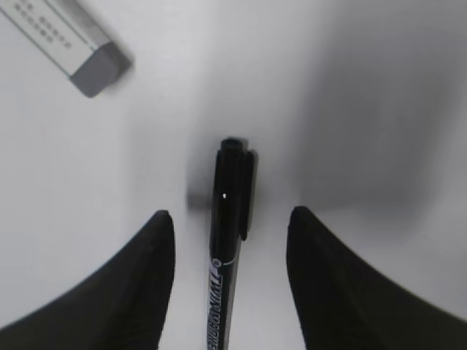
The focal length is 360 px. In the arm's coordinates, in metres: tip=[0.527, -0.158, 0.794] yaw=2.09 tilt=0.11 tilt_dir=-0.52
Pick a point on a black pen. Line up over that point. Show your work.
Black pen: pixel (227, 248)
Where the gripper would land: (233, 221)
Offset right in the image ≈ -0.002 m
Offset up in the image ≈ -0.012 m
Image right, in the arm's axes = (cos(yaw), sin(yaw)) = (cos(2.09), sin(2.09)) = (-0.496, 0.868)
Image up, in the arm's axes = (-sin(yaw), cos(yaw)) = (-0.868, -0.496)
Move = offset right × image right + offset up × image up = -0.002 × (-0.496, 0.868) + (-0.012) × (-0.868, -0.496) = (0.011, 0.004) m
New position = tip + move = (0.527, -0.158) + (0.011, 0.004) = (0.538, -0.154) m
Distance to move = √(0.011² + 0.004²) = 0.012 m
Lined up before moving (within 0.02 m)? 0.012 < 0.02, so yes
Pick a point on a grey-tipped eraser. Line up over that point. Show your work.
Grey-tipped eraser: pixel (69, 44)
Where the gripper would land: (233, 221)
Offset right in the image ≈ -0.047 m
Offset up in the image ≈ 0.061 m
Image right, in the arm's axes = (cos(yaw), sin(yaw)) = (cos(2.09), sin(2.09)) = (-0.496, 0.868)
Image up, in the arm's axes = (-sin(yaw), cos(yaw)) = (-0.868, -0.496)
Move = offset right × image right + offset up × image up = -0.047 × (-0.496, 0.868) + 0.061 × (-0.868, -0.496) = (-0.030, -0.071) m
New position = tip + move = (0.527, -0.158) + (-0.030, -0.071) = (0.497, -0.229) m
Distance to move = √((-0.030)² + (-0.071)²) = 0.077 m
Lined up before moving (within 0.02 m)? 0.077 ≥ 0.02, so no
